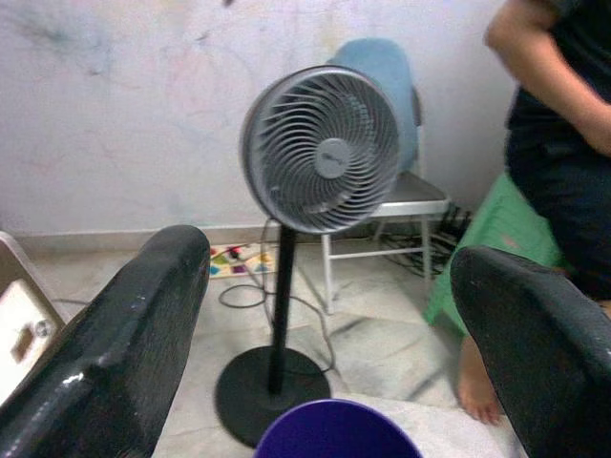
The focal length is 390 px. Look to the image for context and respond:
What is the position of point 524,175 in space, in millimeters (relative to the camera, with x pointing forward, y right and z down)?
(896, 505, -127)

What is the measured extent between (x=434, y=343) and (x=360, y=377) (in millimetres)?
299

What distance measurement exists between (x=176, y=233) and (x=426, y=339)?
4.043ft

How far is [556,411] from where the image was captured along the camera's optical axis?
64 millimetres

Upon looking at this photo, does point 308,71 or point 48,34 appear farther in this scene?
point 48,34

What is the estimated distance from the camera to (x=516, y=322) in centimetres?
7.4

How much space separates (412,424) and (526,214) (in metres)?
0.588

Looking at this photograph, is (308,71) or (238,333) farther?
(238,333)

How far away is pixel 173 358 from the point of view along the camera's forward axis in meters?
0.076

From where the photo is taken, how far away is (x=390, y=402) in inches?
39.04

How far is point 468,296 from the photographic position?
0.095 m

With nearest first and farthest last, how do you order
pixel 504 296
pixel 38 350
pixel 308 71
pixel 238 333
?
1. pixel 504 296
2. pixel 38 350
3. pixel 308 71
4. pixel 238 333

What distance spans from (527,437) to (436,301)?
1.224m

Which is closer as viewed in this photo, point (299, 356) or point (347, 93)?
point (347, 93)

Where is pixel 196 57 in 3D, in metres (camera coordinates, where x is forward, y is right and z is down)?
(1.173, -0.337, -0.523)

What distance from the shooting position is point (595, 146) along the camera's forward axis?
0.759 m

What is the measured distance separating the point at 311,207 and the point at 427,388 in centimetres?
70.6

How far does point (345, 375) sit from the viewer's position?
1.039 meters

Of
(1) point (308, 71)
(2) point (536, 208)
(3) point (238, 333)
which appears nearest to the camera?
(1) point (308, 71)

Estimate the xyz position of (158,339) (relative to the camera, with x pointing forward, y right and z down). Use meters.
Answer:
(0.066, -0.025, 0.019)

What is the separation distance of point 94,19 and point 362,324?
1.161 metres

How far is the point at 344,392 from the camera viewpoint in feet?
3.262

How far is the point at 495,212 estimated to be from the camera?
1.035 m
